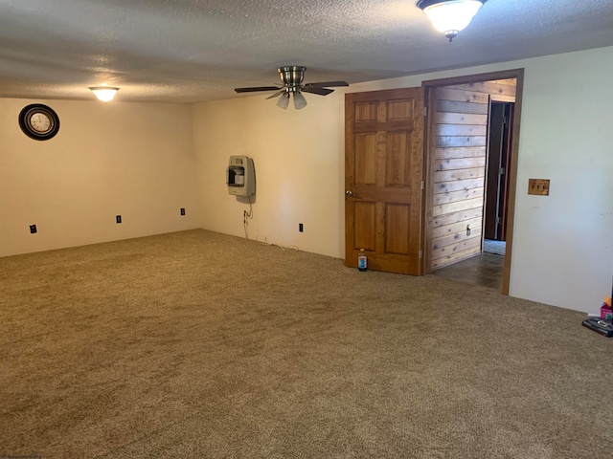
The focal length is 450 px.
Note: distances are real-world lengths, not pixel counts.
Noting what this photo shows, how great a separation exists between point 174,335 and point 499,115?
5237mm

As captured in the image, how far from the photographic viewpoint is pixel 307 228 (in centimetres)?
591

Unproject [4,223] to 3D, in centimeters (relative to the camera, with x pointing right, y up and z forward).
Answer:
(-401, 8, 590)

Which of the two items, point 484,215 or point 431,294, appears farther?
point 484,215

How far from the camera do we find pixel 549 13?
2.37 m

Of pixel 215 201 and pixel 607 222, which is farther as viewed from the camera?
pixel 215 201

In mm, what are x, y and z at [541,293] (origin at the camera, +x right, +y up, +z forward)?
(2065, -559, 3910)

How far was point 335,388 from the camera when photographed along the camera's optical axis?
2621 millimetres

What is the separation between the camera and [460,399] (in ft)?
8.18

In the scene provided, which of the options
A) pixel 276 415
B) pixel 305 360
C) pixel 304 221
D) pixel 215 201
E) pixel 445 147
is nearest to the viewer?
pixel 276 415

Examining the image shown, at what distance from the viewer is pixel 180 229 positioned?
24.9 feet

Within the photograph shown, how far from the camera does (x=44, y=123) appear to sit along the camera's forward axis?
6.05 m

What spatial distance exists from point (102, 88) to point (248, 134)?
2.16m

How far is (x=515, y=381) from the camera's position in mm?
2670

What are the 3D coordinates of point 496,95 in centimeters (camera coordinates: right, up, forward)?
(236, 167, 554)

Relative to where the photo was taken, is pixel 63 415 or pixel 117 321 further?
pixel 117 321

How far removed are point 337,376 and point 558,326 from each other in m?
1.87

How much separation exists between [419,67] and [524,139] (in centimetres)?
113

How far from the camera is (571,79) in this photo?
3514mm

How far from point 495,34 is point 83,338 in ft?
11.8

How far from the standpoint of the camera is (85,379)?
279 cm

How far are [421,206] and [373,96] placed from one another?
127 centimetres

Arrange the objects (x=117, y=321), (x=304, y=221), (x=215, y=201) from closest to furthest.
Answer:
(x=117, y=321) → (x=304, y=221) → (x=215, y=201)
